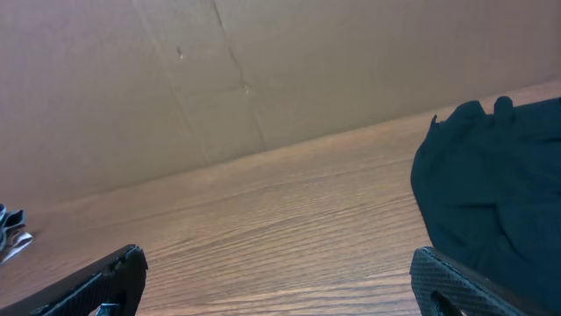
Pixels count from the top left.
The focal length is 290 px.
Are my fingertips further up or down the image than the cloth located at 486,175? The fingertips are further down in the image.
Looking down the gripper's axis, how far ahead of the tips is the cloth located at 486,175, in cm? The cloth located at 486,175: 24.7 cm.
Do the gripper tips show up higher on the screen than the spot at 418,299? Yes.
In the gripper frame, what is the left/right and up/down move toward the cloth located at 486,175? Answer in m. It's 0.263 m right and 0.099 m down in the gripper's frame.
